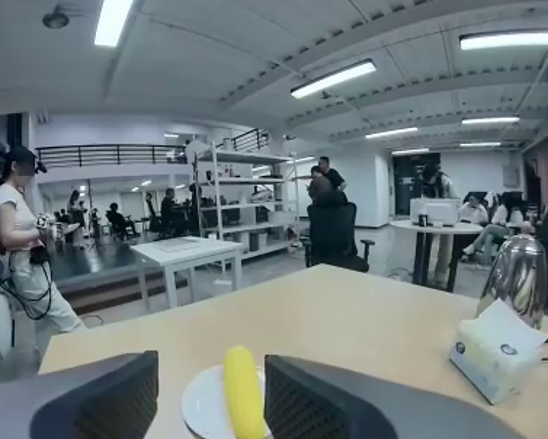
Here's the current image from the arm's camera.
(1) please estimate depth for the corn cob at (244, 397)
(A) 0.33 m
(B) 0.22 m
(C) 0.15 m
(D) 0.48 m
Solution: (B) 0.22 m
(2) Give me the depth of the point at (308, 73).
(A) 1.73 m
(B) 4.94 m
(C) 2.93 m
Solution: (C) 2.93 m
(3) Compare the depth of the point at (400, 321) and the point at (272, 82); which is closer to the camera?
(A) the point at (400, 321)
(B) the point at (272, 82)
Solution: (A) the point at (400, 321)
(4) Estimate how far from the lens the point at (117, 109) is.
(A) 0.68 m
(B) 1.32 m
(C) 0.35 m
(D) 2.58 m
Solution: (D) 2.58 m
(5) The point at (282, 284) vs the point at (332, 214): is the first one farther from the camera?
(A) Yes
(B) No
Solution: (B) No
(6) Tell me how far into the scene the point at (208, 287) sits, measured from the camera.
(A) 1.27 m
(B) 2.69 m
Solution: (B) 2.69 m
